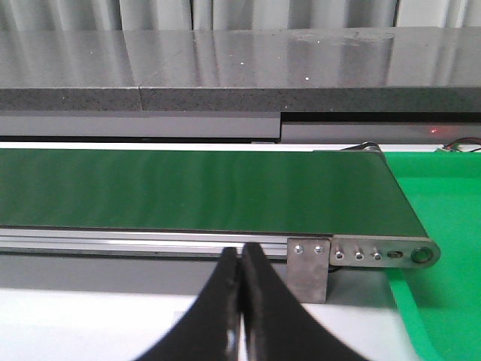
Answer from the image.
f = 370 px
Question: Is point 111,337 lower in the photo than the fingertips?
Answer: yes

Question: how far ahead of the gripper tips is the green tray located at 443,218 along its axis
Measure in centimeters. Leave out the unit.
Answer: 26

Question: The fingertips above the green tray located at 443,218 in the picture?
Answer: no

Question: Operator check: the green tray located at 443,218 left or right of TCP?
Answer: right

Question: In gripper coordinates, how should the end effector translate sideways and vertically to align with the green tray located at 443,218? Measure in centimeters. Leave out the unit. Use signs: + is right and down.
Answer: 22, 12

